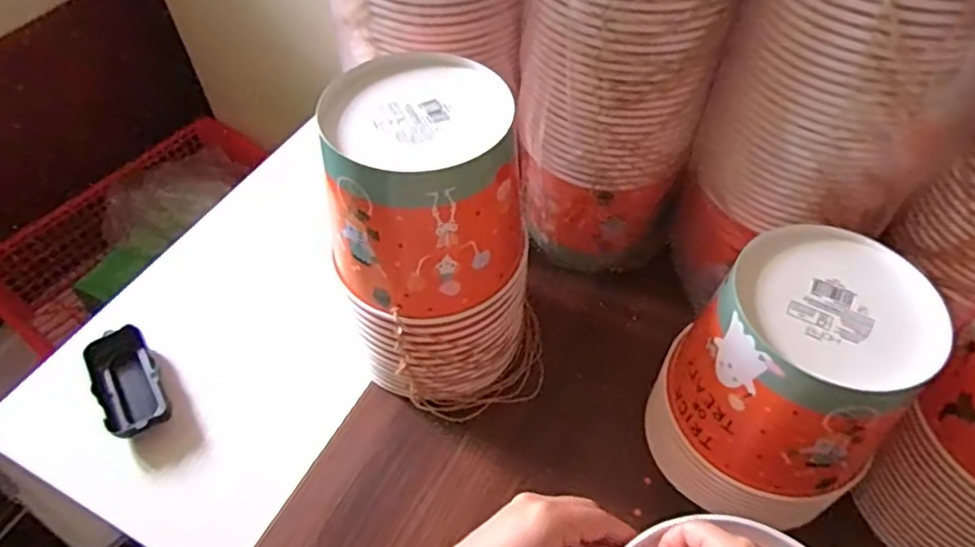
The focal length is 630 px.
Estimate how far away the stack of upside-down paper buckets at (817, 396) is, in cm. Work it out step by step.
Opposite edges: (888, 247), (698, 505)
Actual size: about 23.9 cm
Size in pixels = sqrt((888 - 698)^2 + (505 - 247)^2) = 320 px
Depth = focal length * actual size / size in pixels = 630 * 23.9 / 320 = 47.1 cm
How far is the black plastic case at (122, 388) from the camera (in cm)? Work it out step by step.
Opposite edges: (106, 332), (143, 431)
Actual size: about 9.3 cm
Size in pixels = sqrt((143 - 106)^2 + (431 - 332)^2) = 106 px
Depth = focal length * actual size / size in pixels = 630 * 9.3 / 106 = 55.3 cm
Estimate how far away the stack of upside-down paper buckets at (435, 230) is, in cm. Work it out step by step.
Opposite edges: (406, 53), (440, 410)
Actual size: about 29.6 cm
Size in pixels = sqrt((440 - 406)^2 + (410 - 53)^2) = 359 px
Depth = focal length * actual size / size in pixels = 630 * 29.6 / 359 = 51.9 cm
